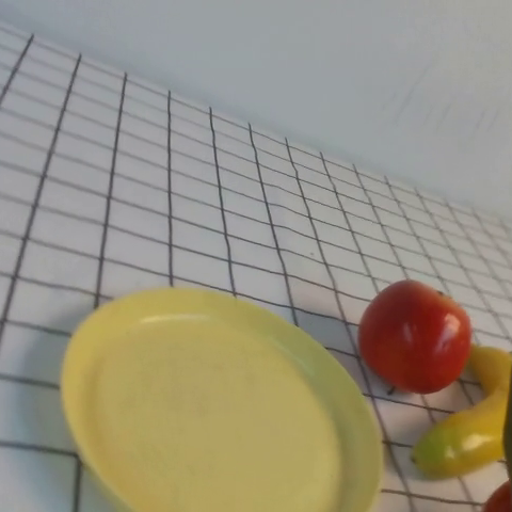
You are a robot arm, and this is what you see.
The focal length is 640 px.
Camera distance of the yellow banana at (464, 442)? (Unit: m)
0.387 m
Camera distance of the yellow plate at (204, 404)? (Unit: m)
0.360 m
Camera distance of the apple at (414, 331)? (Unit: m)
0.419 m
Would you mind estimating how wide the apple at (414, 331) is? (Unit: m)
0.075 m
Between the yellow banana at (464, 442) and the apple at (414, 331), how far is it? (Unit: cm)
7.5 cm
